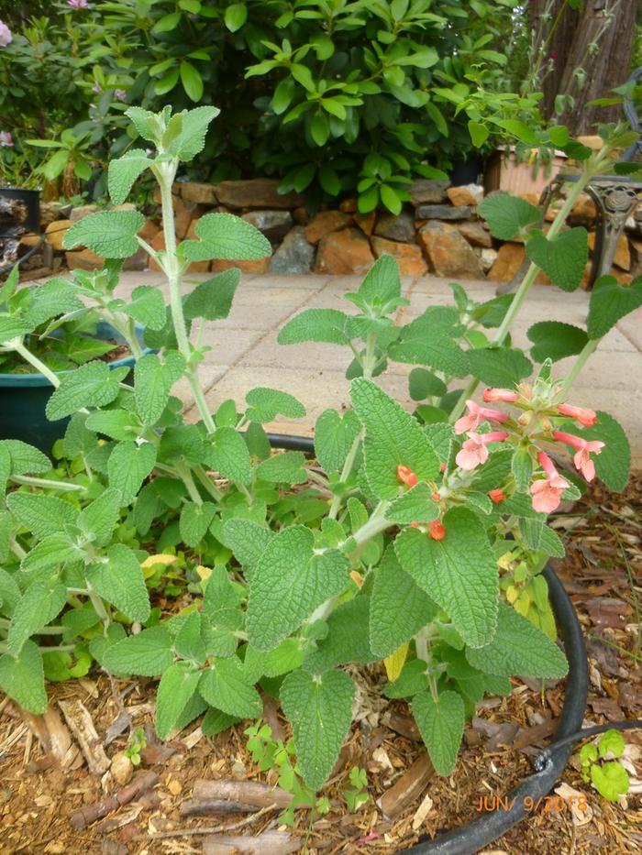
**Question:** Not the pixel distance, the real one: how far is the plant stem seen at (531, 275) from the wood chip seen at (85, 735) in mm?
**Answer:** Looks like 443 millimeters.

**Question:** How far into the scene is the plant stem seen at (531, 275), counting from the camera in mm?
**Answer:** It's 644 millimeters away.

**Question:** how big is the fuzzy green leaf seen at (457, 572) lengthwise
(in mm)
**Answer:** Roughly 61 millimeters.

